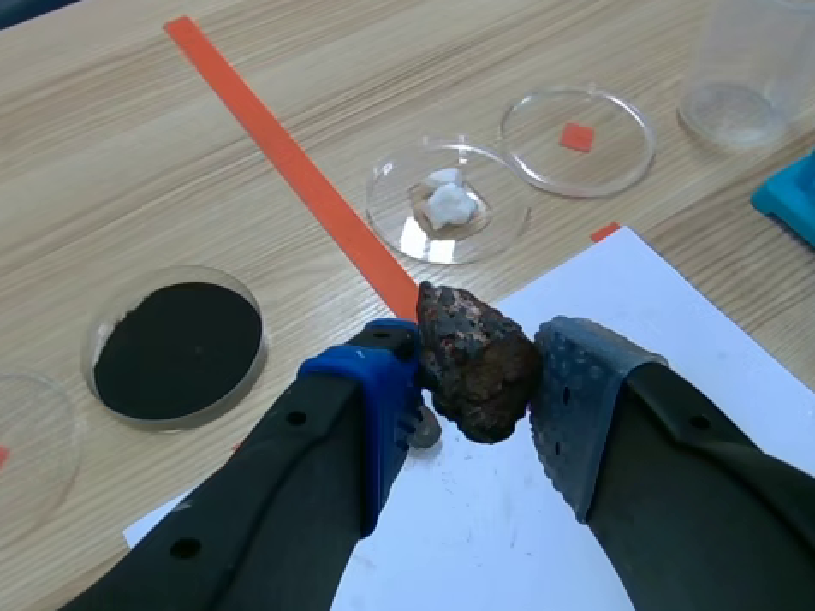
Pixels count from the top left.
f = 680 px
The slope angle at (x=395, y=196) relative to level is 1 degree.
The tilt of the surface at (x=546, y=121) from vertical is 90 degrees.
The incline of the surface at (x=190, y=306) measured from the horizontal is 3 degrees.
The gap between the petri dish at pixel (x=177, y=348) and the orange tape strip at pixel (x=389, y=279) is 2.2 inches.
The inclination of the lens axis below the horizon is 55 degrees.
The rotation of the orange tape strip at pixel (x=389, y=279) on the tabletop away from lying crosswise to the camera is 56 degrees.
